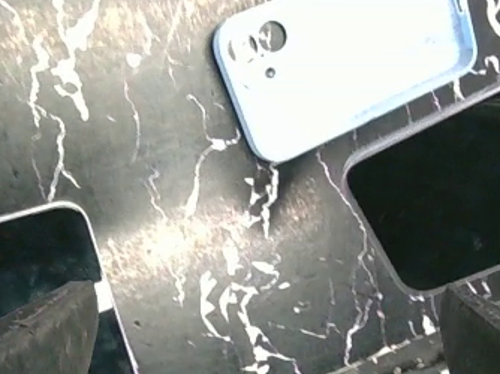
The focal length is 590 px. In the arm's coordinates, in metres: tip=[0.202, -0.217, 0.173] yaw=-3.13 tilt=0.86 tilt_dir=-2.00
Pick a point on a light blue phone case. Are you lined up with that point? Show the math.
Light blue phone case: pixel (346, 47)
Where the gripper would land if it went straight down: (128, 229)
Error right in the image: about 0.118 m
Error up in the image: about 0.097 m
Image right, in the arm's axes = (cos(yaw), sin(yaw)) = (cos(-3.13), sin(-3.13)) = (-1.000, -0.012)
Image up, in the arm's axes = (-sin(yaw), cos(yaw)) = (0.012, -1.000)
Move = error right * image right + error up * image up = 0.118 * (-1.000, -0.012) + 0.097 * (0.012, -1.000) = (-0.117, -0.098) m
Goal = tip + move = (0.202, -0.217) + (-0.117, -0.098) = (0.085, -0.315) m
Length of the move = sqrt((-0.117)^2 + (-0.098)^2) = 0.153 m
Lined up (within 0.02 m)? 0.153 >= 0.02, so no
